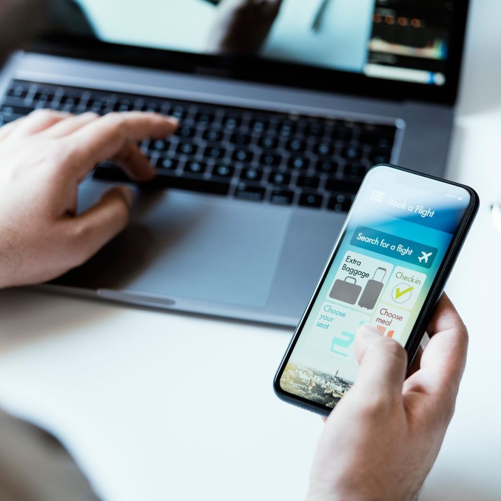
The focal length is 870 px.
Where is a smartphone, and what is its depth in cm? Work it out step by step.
Location: (377, 279)
Endpoints: (295, 403), (442, 181)
Span in pixels = √((442 - 295)² + (403 - 181)²) = 266 px
True span ≈ 14.2 cm
Distance = focal length × true span / span in pixels = 870 × 14.2 / 266 = 46.4 cm
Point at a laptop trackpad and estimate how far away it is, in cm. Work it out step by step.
Location: (191, 248)
Endpoints: (57, 280), (282, 244)
Span in pixels = √((282 - 57)² + (280 - 244)²) = 228 px
True span ≈ 14.3 cm
Distance = focal length × true span / span in pixels = 870 × 14.3 / 228 = 54.6 cm
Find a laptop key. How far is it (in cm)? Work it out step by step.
Location: (166, 181)
Endpoints: (94, 173), (229, 189)
Span in pixels = √((229 - 94)² + (189 - 173)²) = 136 px
True span ≈ 9.2 cm
Distance = focal length × true span / span in pixels = 870 × 9.2 / 136 = 58.9 cm
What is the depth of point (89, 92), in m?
0.633
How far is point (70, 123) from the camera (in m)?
0.582
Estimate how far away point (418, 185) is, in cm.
46.9
